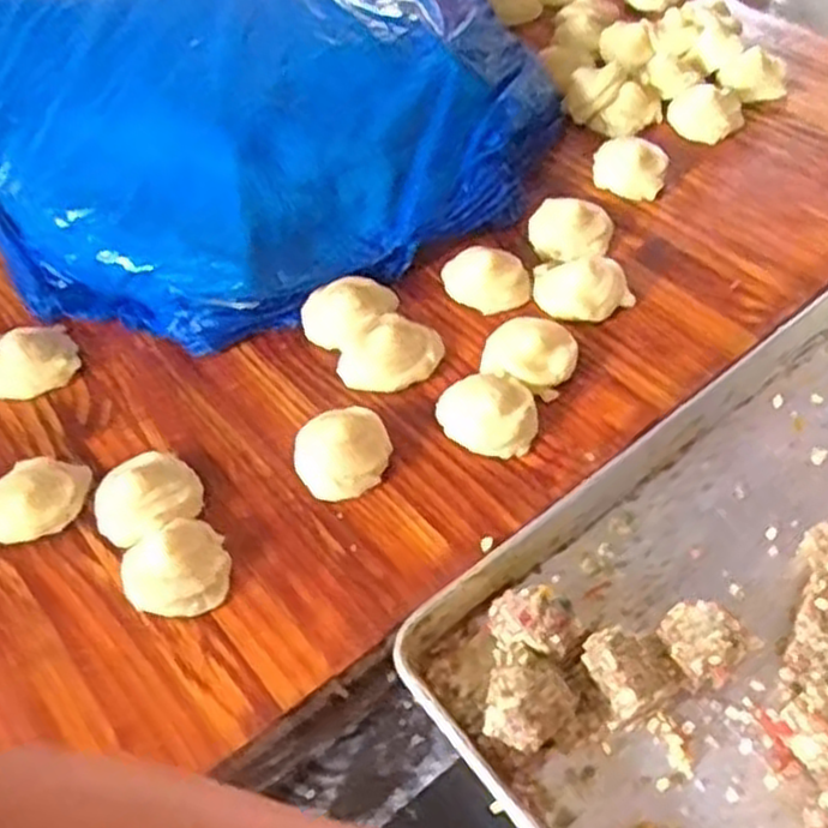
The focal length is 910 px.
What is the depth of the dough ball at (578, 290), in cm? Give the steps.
Opposite edges: (533, 297), (635, 297)
Physical size ≈ 9.5 cm
Apparent size = 635 − 533 = 102 px
Distance = focal length × physical size ÷ apparent size = 910 × 9.5 ÷ 102 = 84.8 cm
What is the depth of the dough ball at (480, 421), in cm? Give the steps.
Opposite edges: (435, 416), (538, 416)
Physical size ≈ 8.7 cm
Apparent size = 538 − 435 = 103 px
Distance = focal length × physical size ÷ apparent size = 910 × 8.7 ÷ 103 = 76.9 cm
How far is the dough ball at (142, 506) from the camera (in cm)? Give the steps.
Opposite edges: (96, 526), (200, 478)
Physical size ≈ 9.2 cm
Apparent size = √((200 − 96)² + (526 − 478)²) = 115 px
Distance = focal length × physical size ÷ apparent size = 910 × 9.2 ÷ 115 = 72.8 cm
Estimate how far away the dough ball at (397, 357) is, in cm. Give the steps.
Opposite edges: (340, 353), (445, 352)
Physical size ≈ 9.4 cm
Apparent size = √((445 − 340)² + (353 − 352)²) = 105 px
Distance = focal length × physical size ÷ apparent size = 910 × 9.4 ÷ 105 = 81.5 cm
